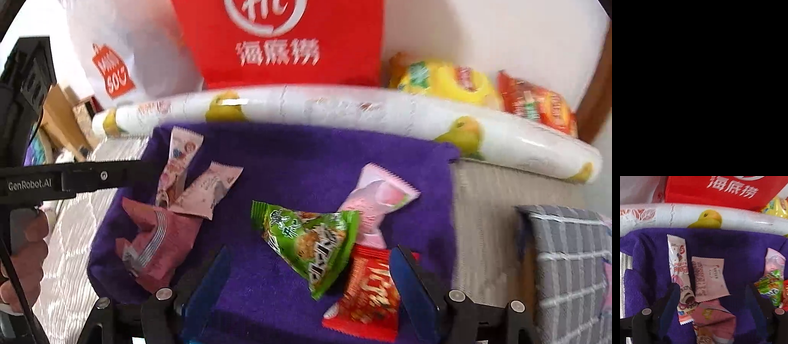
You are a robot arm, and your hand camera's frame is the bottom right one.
Prompt: I'm about to grab the pale pink packet at 710,278. How wide is it? (in cm)
Response: 4.4 centimetres

Prompt: Which is nearer in depth, the purple towel at 736,244 or the pale pink packet at 710,278?
Response: The pale pink packet

